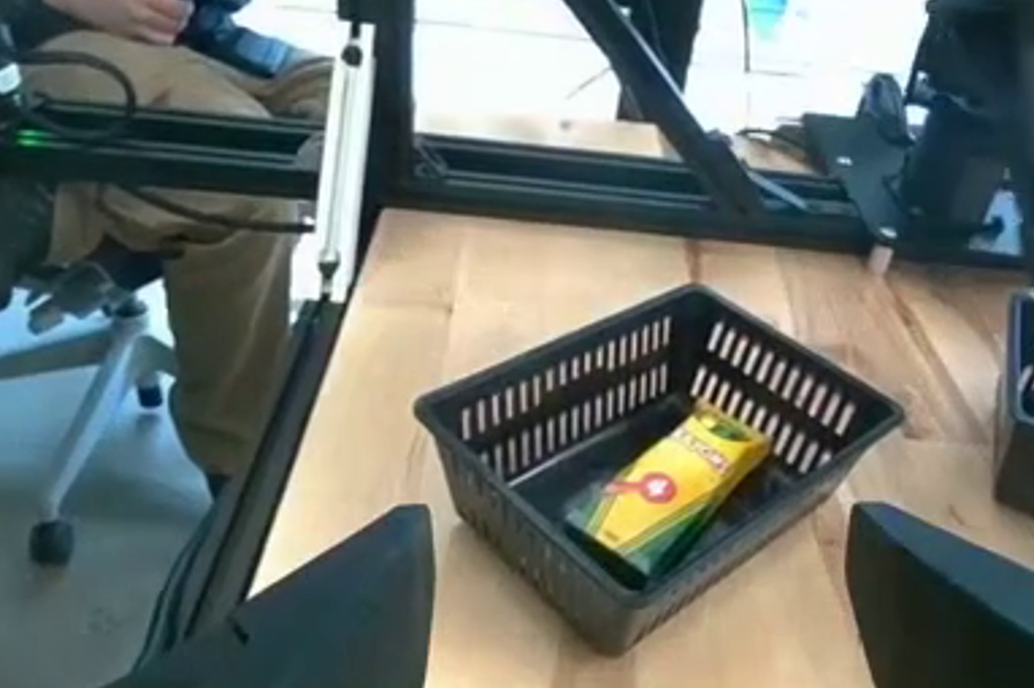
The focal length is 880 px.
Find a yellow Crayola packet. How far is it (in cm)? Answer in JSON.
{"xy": [645, 510], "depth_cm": 33.4}
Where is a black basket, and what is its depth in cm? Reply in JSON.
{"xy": [561, 413], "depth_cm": 36.1}
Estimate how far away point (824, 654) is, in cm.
31.1
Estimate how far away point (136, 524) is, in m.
1.35
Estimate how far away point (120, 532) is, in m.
1.33
